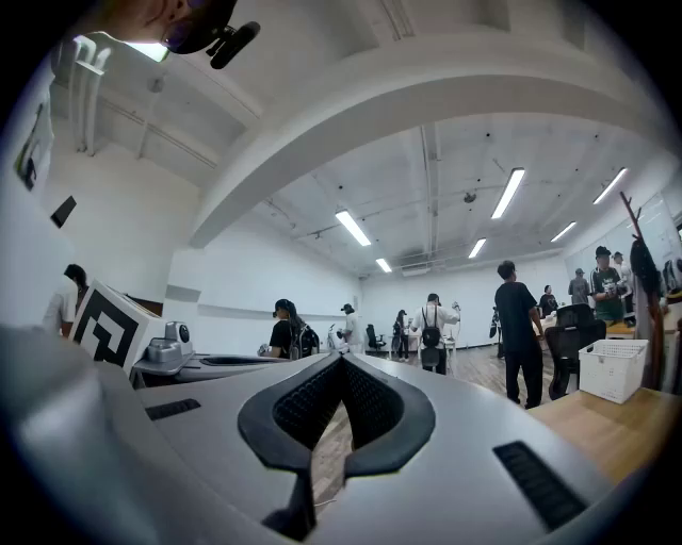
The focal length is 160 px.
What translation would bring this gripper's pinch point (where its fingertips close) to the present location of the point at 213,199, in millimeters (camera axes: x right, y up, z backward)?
(-1105, 690, -964)

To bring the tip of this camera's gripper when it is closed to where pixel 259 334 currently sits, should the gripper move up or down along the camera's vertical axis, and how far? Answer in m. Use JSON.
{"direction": "down", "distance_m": 0.934}

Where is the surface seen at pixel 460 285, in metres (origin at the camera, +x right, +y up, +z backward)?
(3.726, -0.370, -4.490)

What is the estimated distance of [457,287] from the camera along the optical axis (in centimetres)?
452.3

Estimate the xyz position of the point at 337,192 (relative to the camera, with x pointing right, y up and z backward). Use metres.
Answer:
(-0.120, 1.364, -2.487)

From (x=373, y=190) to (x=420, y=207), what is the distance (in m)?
1.091

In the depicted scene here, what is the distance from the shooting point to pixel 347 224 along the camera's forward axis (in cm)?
242.1

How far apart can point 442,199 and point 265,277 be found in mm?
3662

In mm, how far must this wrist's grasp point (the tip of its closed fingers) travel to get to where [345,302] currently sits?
4766

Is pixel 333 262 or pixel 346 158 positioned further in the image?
pixel 333 262

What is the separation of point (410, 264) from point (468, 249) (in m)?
1.975

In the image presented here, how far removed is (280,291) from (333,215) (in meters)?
1.690

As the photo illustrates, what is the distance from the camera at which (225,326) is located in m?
1.881

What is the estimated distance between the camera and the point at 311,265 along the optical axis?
364.7 cm

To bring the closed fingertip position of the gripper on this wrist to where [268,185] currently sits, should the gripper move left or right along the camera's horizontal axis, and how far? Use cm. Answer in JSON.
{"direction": "left", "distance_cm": 46.5}

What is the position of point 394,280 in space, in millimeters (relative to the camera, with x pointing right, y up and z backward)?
(1767, -220, -5494)

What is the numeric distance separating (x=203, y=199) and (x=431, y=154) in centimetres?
298.8

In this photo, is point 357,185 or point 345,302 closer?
point 357,185

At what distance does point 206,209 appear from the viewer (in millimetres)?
1139

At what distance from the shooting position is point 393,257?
16.271 feet

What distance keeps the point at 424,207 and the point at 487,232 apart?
2.862m

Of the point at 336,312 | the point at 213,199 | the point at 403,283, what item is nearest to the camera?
the point at 213,199

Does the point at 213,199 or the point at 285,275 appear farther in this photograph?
the point at 285,275

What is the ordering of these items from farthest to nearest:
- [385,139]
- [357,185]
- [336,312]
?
[336,312]
[357,185]
[385,139]

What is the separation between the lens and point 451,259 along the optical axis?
4.527 meters

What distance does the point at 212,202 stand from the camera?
1.059 meters

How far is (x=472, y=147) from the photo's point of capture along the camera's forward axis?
1644 mm
